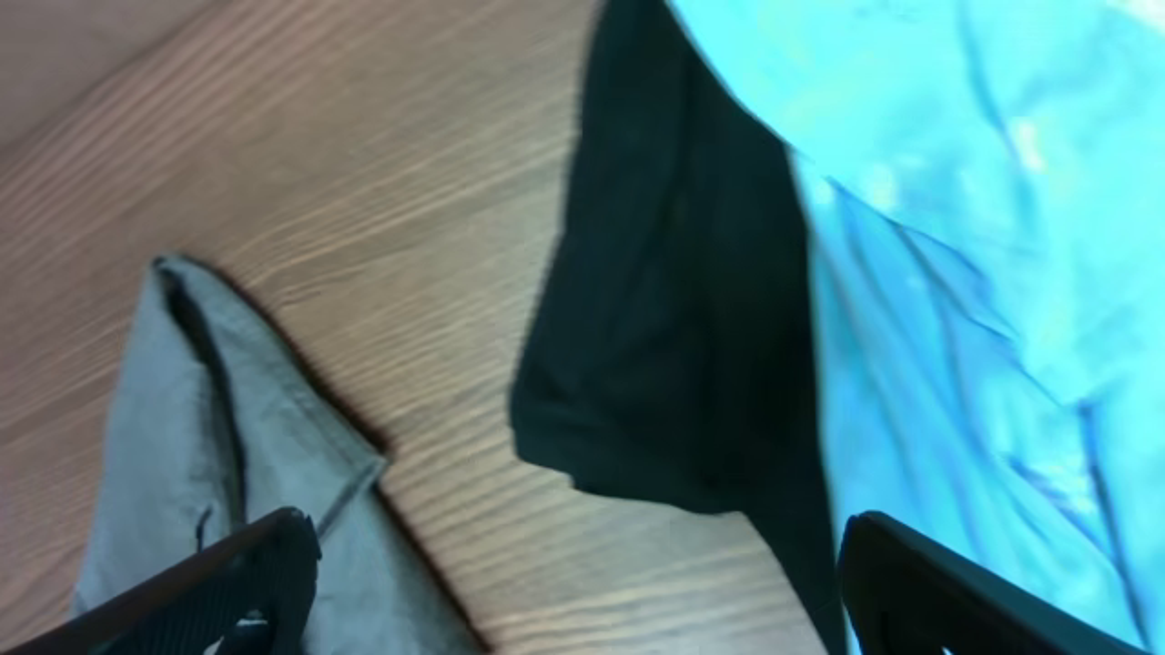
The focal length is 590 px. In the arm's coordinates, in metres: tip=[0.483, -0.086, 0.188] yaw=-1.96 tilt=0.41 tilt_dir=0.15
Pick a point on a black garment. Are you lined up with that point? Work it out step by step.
Black garment: pixel (661, 403)
Going straight down, the gripper lands at: (665, 372)
Offset right in the picture ≈ -0.002 m
Offset up in the picture ≈ -0.014 m
Picture right, in the arm's axes = (cos(yaw), sin(yaw)) = (cos(-1.96), sin(-1.96)) = (-0.379, -0.925)
Picture up, in the arm's axes = (-sin(yaw), cos(yaw)) = (0.925, -0.379)
Move = offset right · picture right + offset up · picture up = -0.002 · (-0.379, -0.925) + (-0.014) · (0.925, -0.379) = (-0.012, 0.007) m
New position = tip + move = (0.483, -0.086) + (-0.012, 0.007) = (0.471, -0.079) m
Distance to move = √((-0.012)² + 0.007²) = 0.014 m
Lined up (within 0.02 m)? 0.014 < 0.02, so yes
